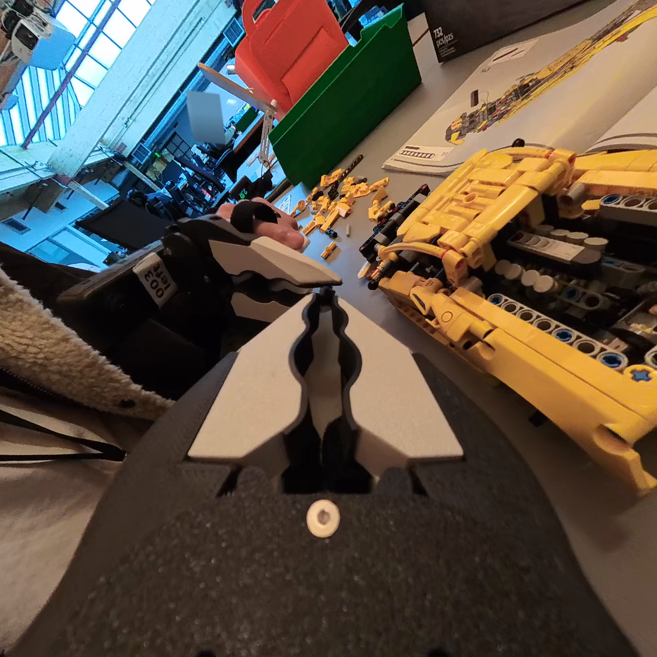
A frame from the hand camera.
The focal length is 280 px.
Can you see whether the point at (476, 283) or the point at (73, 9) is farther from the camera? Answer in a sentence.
Comparing the point at (476, 283) with the point at (73, 9), the object at greater depth is the point at (73, 9).
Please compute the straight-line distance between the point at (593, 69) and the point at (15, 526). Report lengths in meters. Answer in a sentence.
In the real scene, the point at (593, 69) and the point at (15, 526) are separated by 0.512 metres, point to point.
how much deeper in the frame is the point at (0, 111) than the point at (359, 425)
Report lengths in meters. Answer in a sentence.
From the camera, the point at (0, 111) is more distant than the point at (359, 425) by 3.428 metres.
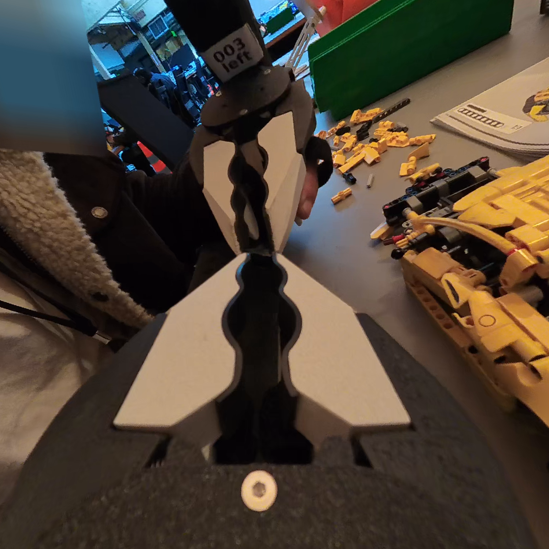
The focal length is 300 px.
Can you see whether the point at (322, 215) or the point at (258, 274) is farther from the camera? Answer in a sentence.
Comparing the point at (322, 215) with the point at (258, 274), the object at greater depth is the point at (322, 215).
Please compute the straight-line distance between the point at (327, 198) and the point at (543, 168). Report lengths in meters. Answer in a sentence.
In the real scene, the point at (327, 198) and the point at (543, 168) are separated by 0.232 metres, point to point.
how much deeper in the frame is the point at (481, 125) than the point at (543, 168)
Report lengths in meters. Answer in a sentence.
From the camera, the point at (481, 125) is more distant than the point at (543, 168) by 0.168 metres.
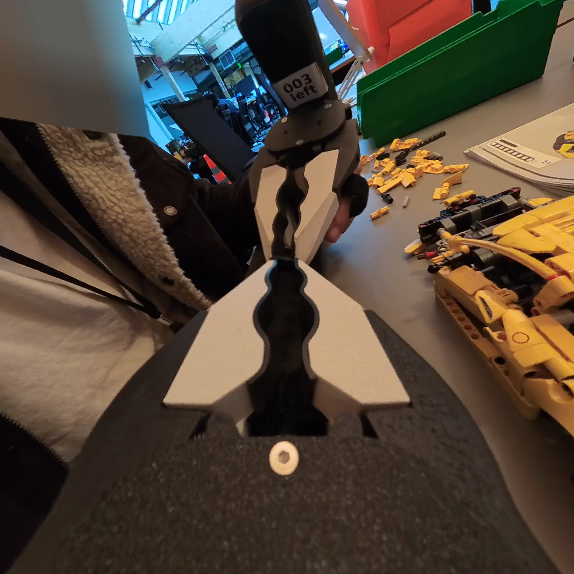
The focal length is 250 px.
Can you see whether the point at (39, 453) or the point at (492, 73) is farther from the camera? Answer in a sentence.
Comparing the point at (39, 453) with the point at (492, 73), the object at greater depth is the point at (492, 73).
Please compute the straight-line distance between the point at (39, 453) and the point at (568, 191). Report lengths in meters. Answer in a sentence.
In the real scene, the point at (39, 453) and the point at (568, 191) are separated by 0.463 metres, point to point.
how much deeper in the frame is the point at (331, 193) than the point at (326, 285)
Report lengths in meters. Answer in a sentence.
From the camera, the point at (331, 193) is more distant than the point at (326, 285) by 0.062 metres.
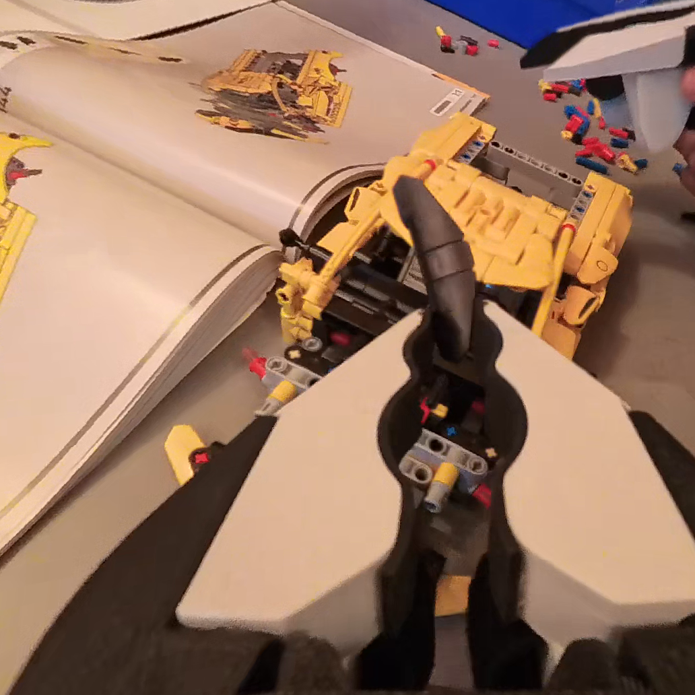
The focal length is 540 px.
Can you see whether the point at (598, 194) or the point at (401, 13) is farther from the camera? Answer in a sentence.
Comparing the point at (598, 194) with the point at (401, 13), the object at greater depth is the point at (401, 13).
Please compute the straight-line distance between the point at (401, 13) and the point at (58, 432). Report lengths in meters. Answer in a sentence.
In the real scene, the point at (401, 13) and the point at (58, 432) are separated by 0.460 metres, point to point.
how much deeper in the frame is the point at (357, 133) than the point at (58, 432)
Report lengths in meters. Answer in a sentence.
From the camera, the point at (357, 133) is more distant than the point at (58, 432) by 0.147 metres.
